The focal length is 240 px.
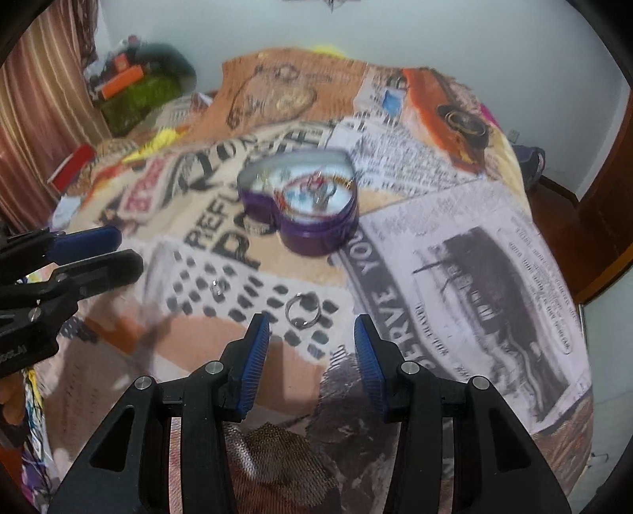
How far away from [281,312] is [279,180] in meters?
0.11

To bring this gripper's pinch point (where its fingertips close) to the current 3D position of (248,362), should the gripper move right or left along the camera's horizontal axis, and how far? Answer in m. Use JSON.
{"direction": "left", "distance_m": 0.024}

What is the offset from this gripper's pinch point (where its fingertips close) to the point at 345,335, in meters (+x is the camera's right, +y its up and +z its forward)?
(0.021, -0.008, 0.010)

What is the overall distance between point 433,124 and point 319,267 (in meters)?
0.50

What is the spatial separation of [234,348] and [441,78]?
0.79 m

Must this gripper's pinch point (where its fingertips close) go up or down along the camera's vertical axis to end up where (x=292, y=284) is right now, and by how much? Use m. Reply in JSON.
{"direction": "up", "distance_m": 0.021}

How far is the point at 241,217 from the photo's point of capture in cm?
20.4

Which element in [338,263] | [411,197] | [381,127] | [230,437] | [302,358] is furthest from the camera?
[381,127]

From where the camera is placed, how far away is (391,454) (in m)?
0.09

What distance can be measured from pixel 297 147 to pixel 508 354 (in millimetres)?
275

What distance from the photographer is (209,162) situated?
28.3 cm

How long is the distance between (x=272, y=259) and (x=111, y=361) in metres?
0.14

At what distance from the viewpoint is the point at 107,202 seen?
24.1 centimetres

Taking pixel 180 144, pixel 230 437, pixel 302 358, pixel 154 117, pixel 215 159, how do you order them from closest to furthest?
pixel 230 437
pixel 302 358
pixel 215 159
pixel 180 144
pixel 154 117

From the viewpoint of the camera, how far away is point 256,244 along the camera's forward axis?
18.9 cm

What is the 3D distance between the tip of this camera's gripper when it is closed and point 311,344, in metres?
0.01

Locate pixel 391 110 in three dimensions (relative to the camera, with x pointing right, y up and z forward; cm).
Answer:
(18.3, 33.1, 43.8)

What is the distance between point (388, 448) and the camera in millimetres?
87

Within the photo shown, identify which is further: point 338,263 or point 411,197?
point 411,197

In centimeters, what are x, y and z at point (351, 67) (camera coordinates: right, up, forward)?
(13.2, 58.2, 55.3)

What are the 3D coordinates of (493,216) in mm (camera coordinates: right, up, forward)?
(184, 45, 188)

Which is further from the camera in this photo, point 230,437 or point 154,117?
point 154,117

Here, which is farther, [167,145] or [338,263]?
[167,145]

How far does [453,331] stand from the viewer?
13.5 cm

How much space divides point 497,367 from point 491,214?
154 mm

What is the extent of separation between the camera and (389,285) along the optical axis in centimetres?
15.6

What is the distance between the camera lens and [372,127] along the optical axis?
342mm
